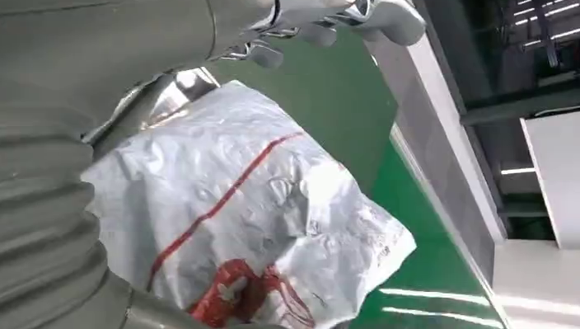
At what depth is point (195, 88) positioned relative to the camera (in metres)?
0.282

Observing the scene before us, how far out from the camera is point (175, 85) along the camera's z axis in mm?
269

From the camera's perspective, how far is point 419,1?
238.4 centimetres

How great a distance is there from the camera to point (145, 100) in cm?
24.9
